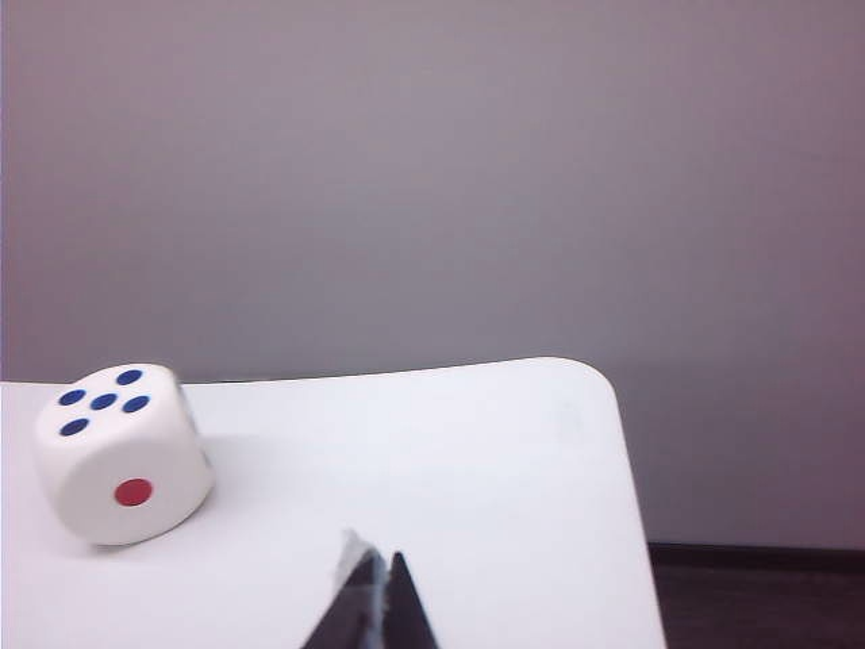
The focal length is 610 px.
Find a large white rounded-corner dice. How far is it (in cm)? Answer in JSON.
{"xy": [123, 454], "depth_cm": 34.9}
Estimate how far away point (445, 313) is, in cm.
86.9
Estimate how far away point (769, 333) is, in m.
0.826
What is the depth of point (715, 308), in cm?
81.6
